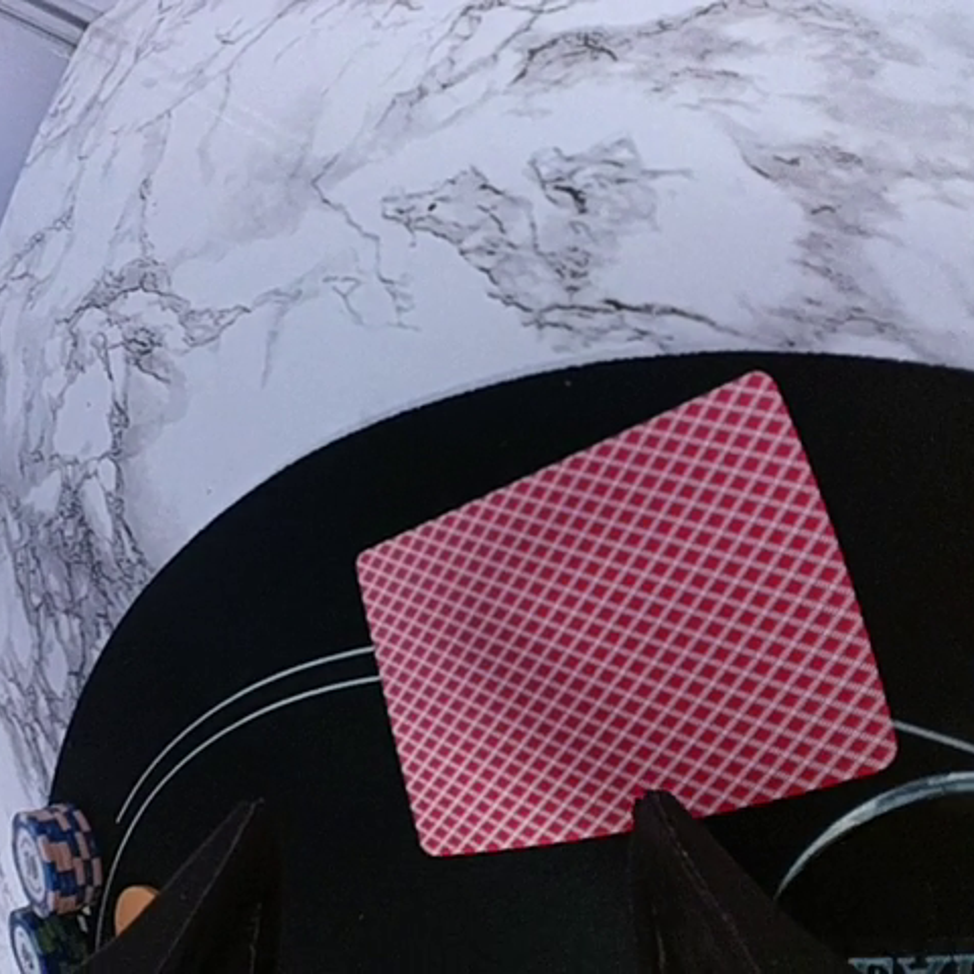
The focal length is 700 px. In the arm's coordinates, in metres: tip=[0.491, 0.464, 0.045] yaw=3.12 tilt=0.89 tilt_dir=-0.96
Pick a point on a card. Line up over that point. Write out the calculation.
Card: pixel (634, 619)
Spot straight below the gripper: (531, 805)
Gap right in the image ~ 0.019 m
Gap up in the image ~ 0.031 m
Image right, in the arm's axes = (cos(yaw), sin(yaw)) = (cos(3.12), sin(3.12)) = (-1.000, 0.022)
Image up, in the arm's axes = (-sin(yaw), cos(yaw)) = (-0.022, -1.000)
Move = gap right * image right + gap up * image up = 0.019 * (-1.000, 0.022) + 0.031 * (-0.022, -1.000) = (-0.020, -0.031) m
New position = tip + move = (0.491, 0.464) + (-0.020, -0.031) = (0.471, 0.433) m
Length of the move = sqrt((-0.020)**2 + (-0.031)**2) = 0.037 m
Lined up already (within 0.02 m)? 0.037 >= 0.02, so no
